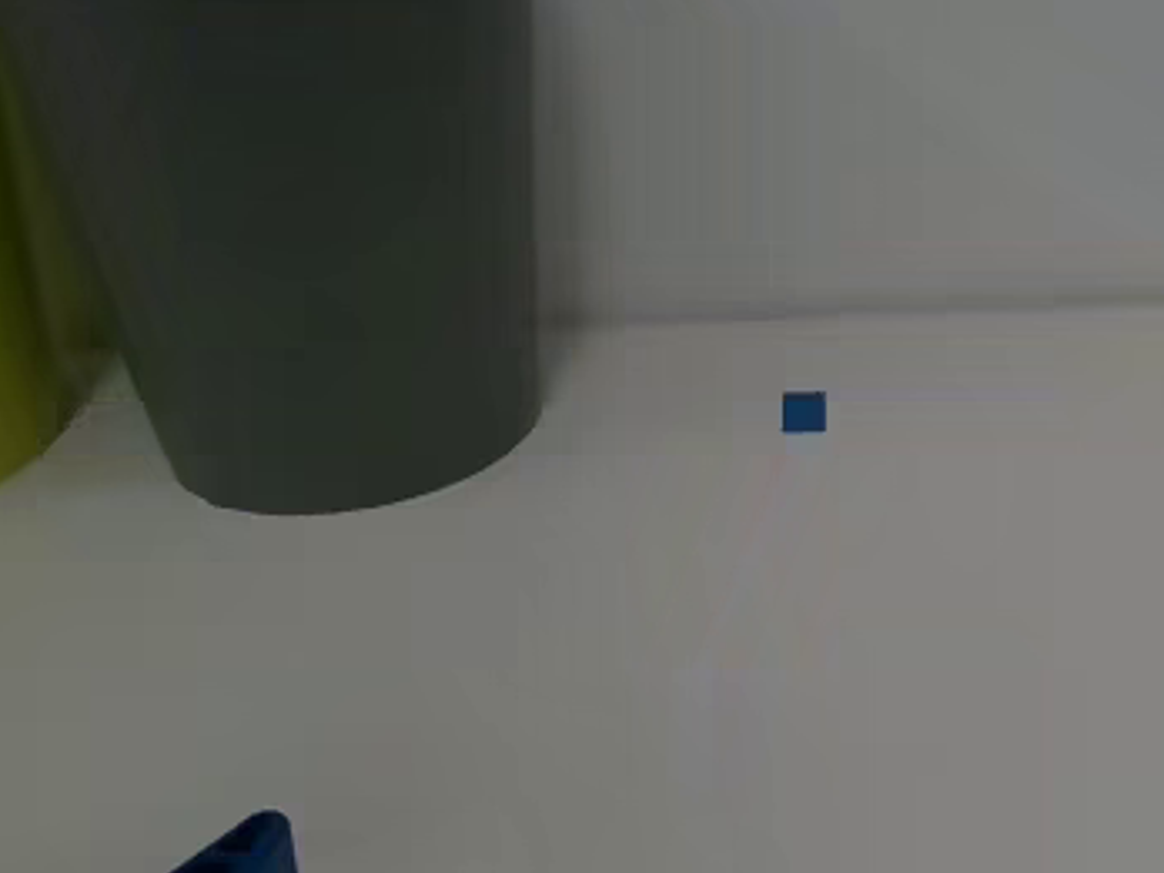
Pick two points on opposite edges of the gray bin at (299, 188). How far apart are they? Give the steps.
True span ≈ 16.8 cm
Edges: (54, 181), (533, 171)
Apparent span = √((533 − 54)² + (181 − 171)²) = 479 px
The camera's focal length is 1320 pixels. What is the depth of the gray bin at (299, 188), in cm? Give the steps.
Distance = focal length × true span ÷ apparent span = 1320 × 16.8 ÷ 479 = 46.3 cm
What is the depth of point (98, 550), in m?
0.49
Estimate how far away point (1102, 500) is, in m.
0.51
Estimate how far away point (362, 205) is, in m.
0.45
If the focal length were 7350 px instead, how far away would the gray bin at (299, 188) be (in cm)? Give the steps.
Distance = focal length × true span ÷ apparent span = 7350 × 16.8 ÷ 479 = 257.8 cm
